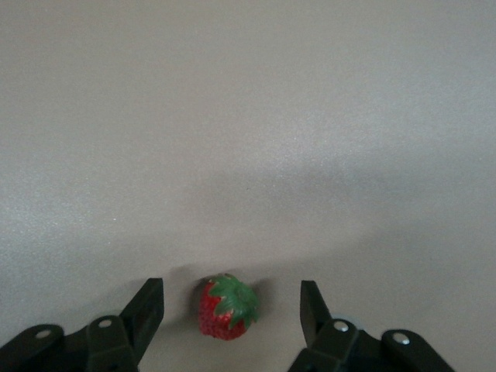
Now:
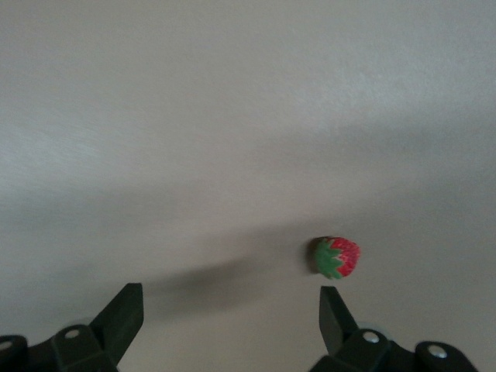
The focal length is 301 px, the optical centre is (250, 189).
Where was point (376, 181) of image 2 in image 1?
[405, 303]
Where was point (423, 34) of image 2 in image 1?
[431, 134]
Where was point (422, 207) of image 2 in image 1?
[461, 328]
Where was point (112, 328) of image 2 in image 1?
on the gripper
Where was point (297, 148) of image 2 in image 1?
[310, 274]
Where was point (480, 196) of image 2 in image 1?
out of view
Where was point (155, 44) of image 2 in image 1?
[128, 163]
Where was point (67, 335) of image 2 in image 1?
on the gripper
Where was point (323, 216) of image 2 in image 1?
hidden
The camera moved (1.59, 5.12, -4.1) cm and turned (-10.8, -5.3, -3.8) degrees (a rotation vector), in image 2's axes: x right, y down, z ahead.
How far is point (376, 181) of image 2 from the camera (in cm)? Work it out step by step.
Match in image 1: (405, 303)
Lens distortion: small
With the camera's turn undone = (405, 303) rotated by (10.8, 5.3, 3.8) degrees = (426, 257)
Shift in y = 257 - 181 = 76 px
Pixels from centre = 257 - 189 = 68 px
Depth = (focal length * move down - pixels from centre * move ahead) / shift = (301 * 5.12 - 68 * (-4.1)) / 76 = (1541.12 - (-278.8)) / 76 = 1819.92 / 76 = 23.9 cm
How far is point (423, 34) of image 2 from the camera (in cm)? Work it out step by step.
Match in image 1: (431, 134)
Lens distortion: small
With the camera's turn undone = (431, 134) rotated by (10.8, 5.3, 3.8) degrees = (488, 82)
Shift in x = 488 - 423 = 65 px
Pixels from centre = 488 - 250 = 238 px
Depth = (focal length * move right - pixels from centre * move ahead) / shift = (301 * 1.59 - 238 * (-4.1)) / 65 = (478.59 - (-975.8)) / 65 = 1454.39 / 65 = 22.4 cm
